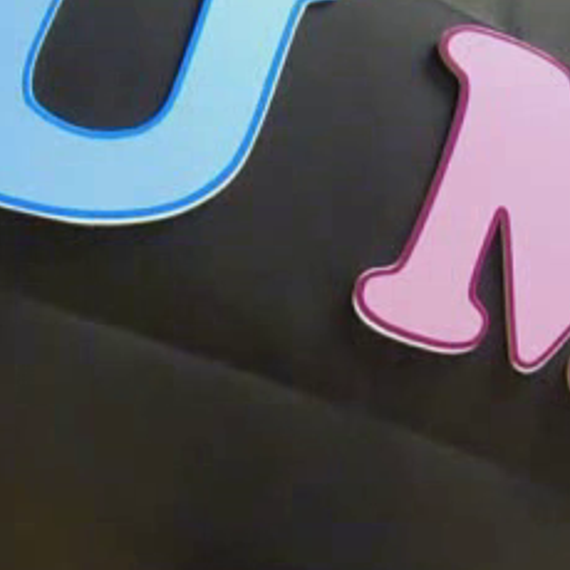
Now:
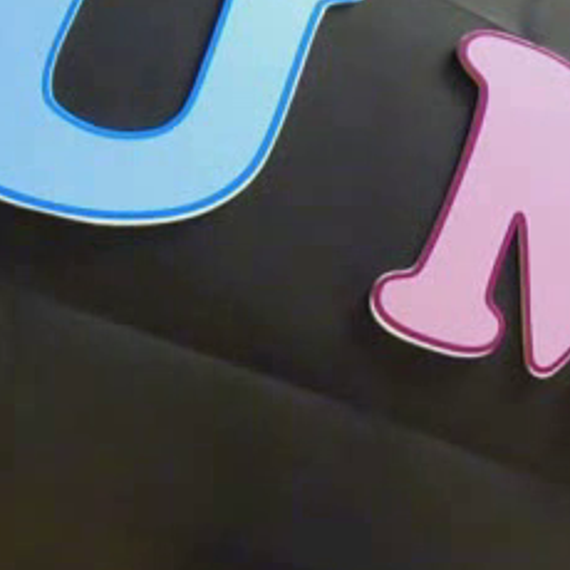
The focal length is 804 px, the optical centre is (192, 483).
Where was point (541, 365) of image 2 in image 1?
[526, 360]
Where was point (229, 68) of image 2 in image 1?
[209, 66]
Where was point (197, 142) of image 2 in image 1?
[177, 140]
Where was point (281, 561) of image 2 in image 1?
[267, 559]
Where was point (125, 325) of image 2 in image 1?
[107, 325]
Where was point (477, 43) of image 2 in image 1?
[458, 38]
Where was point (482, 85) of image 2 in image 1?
[463, 80]
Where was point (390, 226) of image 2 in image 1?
[372, 223]
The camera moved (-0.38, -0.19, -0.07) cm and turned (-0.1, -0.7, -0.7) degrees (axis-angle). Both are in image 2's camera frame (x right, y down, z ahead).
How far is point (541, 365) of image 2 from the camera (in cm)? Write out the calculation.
In image 1: (526, 360)
Lens distortion: too large to triangulate
Estimated depth: about 63.4 cm
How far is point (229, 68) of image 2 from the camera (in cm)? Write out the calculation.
In image 1: (209, 66)
Lens distortion: too large to triangulate
Estimated depth: about 54.5 cm
